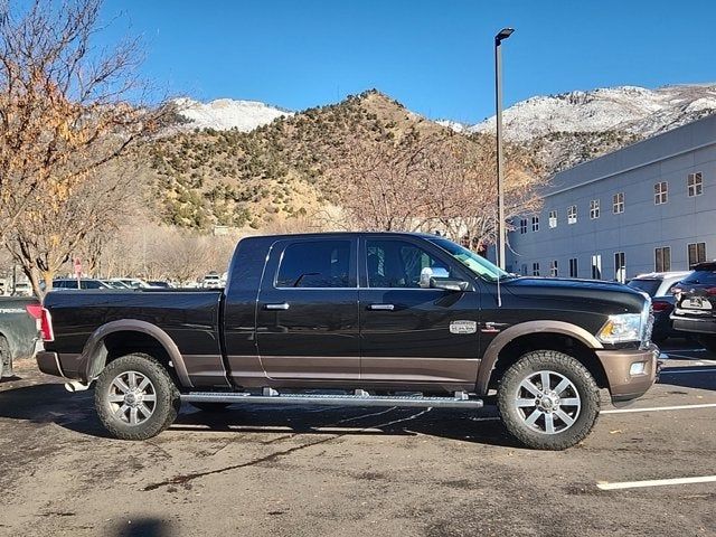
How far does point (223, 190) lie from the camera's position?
6381cm

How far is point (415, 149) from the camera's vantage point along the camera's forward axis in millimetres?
22016

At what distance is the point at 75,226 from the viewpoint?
17641 mm

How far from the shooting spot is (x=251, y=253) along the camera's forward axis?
280 inches

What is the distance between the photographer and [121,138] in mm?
14414

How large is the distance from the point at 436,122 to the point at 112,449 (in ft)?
79.5

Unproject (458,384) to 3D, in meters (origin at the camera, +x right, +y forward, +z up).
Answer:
(0.94, 6.41, -1.09)

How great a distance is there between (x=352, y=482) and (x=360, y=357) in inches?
54.5

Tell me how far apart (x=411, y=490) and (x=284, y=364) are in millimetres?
2025

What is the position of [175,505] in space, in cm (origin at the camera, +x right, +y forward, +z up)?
(-134, 501, -174)

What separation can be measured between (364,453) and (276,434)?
124 cm

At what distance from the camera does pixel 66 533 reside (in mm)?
4570

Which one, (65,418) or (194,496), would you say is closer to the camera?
(194,496)

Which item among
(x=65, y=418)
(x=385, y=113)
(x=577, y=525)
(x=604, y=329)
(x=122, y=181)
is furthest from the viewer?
(x=385, y=113)

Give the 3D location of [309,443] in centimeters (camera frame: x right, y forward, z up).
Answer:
(-48, 673, -172)

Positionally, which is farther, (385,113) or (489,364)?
(385,113)

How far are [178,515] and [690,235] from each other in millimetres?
28879

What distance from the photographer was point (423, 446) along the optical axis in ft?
21.4

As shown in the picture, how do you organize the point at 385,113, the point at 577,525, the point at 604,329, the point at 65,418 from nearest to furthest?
the point at 577,525
the point at 604,329
the point at 65,418
the point at 385,113

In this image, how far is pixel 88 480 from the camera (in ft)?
18.7

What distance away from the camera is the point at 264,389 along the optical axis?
6871 millimetres

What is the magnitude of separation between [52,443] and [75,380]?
2.20ft

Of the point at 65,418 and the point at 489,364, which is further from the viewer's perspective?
the point at 65,418
